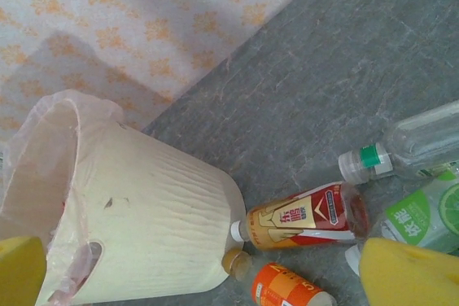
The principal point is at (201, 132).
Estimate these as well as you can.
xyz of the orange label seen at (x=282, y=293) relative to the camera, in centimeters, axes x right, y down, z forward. (9.5, 18.8, 36.9)
